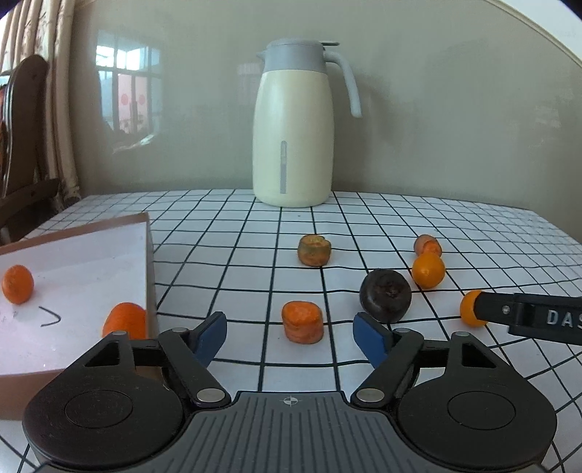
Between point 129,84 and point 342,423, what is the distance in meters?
0.662

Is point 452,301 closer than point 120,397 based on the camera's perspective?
No

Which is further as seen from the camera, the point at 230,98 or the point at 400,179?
the point at 400,179

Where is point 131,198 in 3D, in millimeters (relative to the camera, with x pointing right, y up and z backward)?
(-322, 107, -473)

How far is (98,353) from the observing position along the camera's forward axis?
70mm

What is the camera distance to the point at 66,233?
0.231 m

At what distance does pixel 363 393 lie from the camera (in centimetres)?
6.2

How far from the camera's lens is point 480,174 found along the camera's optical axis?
1.669 feet

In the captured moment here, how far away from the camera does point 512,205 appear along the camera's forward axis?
53.6cm

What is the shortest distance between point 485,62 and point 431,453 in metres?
0.715

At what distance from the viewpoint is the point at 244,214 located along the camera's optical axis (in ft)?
1.288

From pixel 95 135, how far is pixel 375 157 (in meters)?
0.642

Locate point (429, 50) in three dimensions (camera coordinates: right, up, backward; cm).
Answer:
(28.5, 41.5, -39.2)

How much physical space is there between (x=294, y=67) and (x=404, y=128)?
27.0 centimetres

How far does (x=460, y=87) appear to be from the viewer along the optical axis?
0.422 metres

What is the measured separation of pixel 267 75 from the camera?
348 mm

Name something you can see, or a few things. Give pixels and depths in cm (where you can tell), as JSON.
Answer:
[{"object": "dark round fruit", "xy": [386, 296], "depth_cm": 19.3}, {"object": "wooden chair", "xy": [22, 120]}, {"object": "cream thermos jug", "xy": [293, 138], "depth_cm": 36.8}, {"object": "cardboard box", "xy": [147, 254], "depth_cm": 20.2}, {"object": "checked tablecloth", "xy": [473, 233], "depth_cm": 36.2}, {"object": "orange fruit", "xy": [18, 283]}]

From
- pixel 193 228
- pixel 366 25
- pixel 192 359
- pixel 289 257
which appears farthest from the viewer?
pixel 366 25
